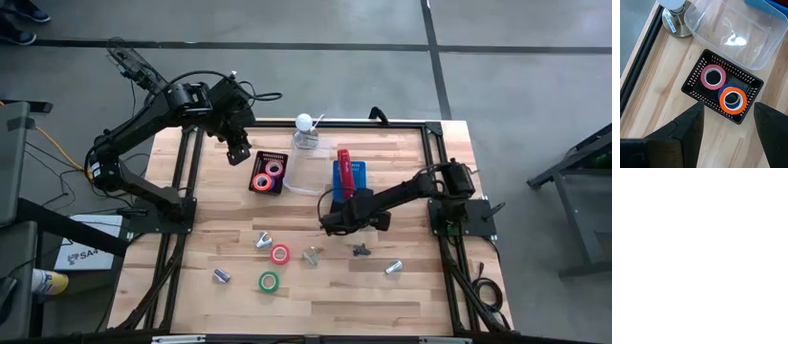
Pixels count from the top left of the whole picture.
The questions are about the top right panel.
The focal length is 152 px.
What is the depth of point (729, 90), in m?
0.341
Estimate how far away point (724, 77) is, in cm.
36.7
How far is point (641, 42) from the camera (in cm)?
39.0
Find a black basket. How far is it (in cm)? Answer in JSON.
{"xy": [694, 79], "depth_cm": 36.5}
